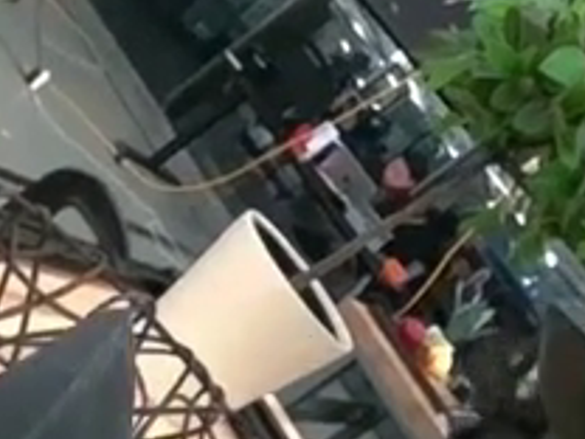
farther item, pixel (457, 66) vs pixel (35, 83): pixel (35, 83)
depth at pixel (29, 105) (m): 3.68
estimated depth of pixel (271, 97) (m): 4.32
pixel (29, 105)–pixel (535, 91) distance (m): 3.36
